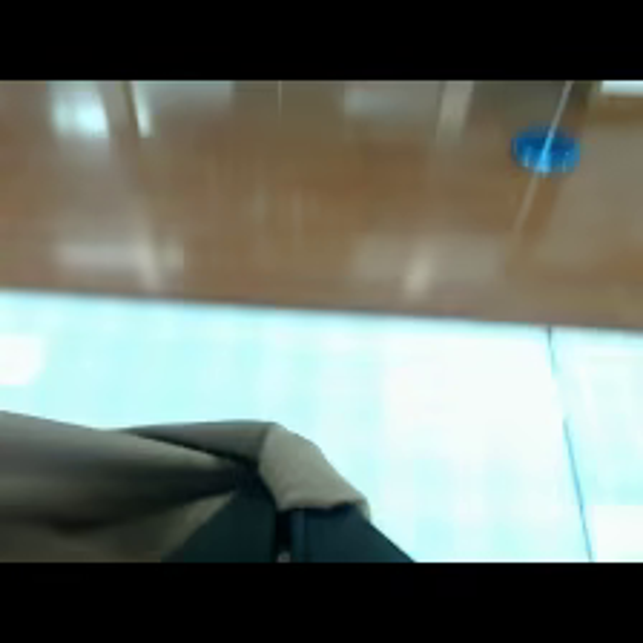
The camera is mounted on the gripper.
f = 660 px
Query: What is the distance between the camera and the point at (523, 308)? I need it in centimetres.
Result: Roughly 84.9cm from the viewpoint.
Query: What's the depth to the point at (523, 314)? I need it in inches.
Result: I'd say 33.2in.
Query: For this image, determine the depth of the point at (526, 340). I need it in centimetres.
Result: Maybe 82.0cm.
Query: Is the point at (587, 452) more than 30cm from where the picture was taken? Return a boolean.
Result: True
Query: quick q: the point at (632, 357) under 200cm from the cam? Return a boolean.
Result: True
